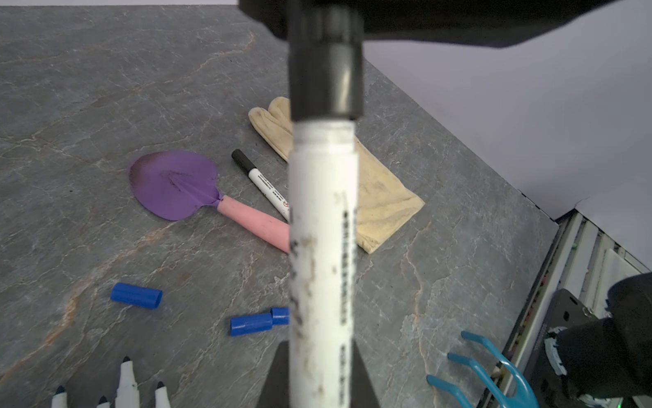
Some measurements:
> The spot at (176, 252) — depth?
0.250 m from the camera.
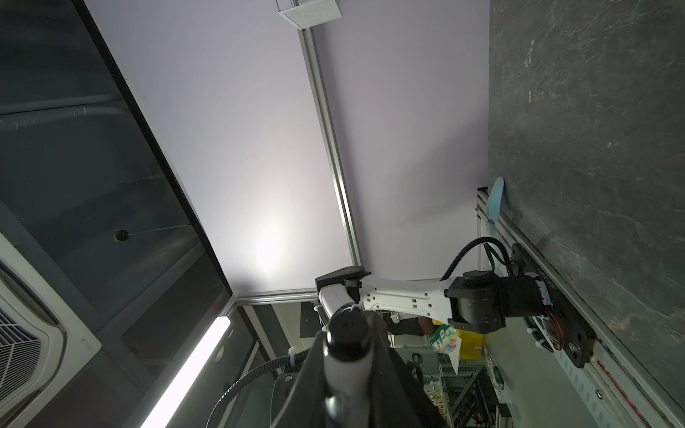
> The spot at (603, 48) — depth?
0.238 m from the camera.
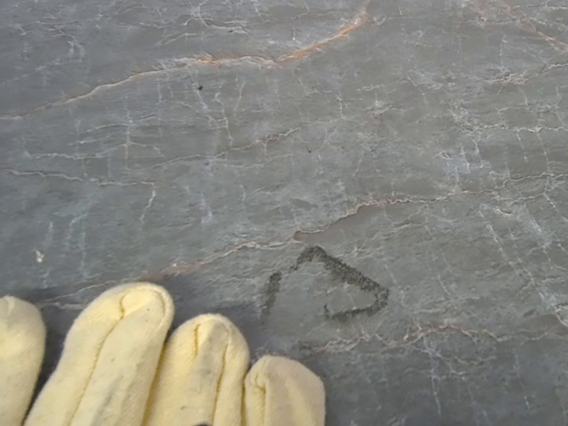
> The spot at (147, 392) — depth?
0.170 m from the camera.
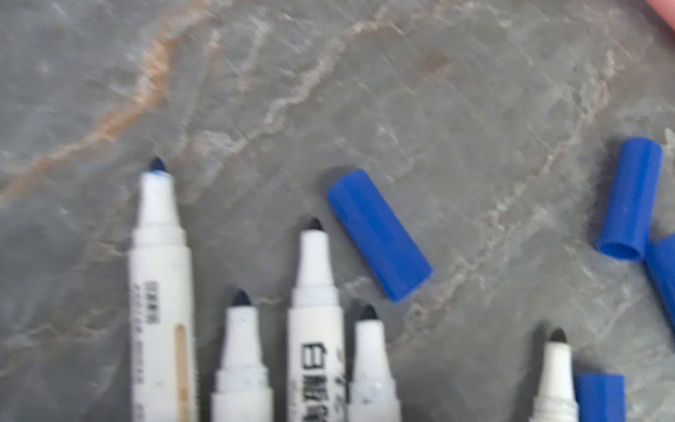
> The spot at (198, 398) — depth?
0.147 m from the camera.
